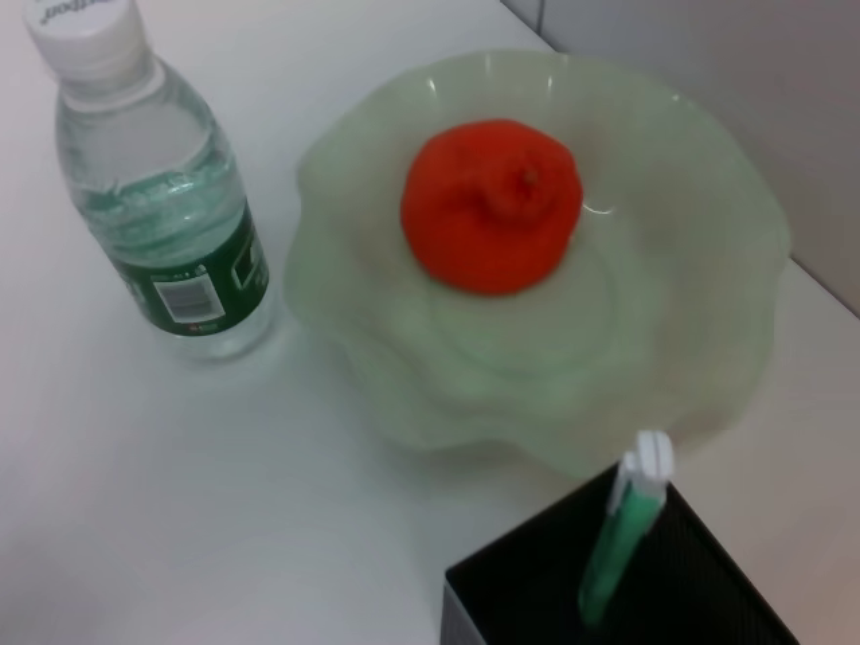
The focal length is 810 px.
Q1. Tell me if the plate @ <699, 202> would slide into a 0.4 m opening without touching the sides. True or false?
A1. true

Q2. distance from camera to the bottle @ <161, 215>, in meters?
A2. 0.289 m

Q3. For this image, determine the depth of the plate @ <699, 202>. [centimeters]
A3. 37.7 cm

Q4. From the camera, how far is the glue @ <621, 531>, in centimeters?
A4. 23.9 cm

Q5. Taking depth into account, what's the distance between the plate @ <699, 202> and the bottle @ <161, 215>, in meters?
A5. 0.235 m

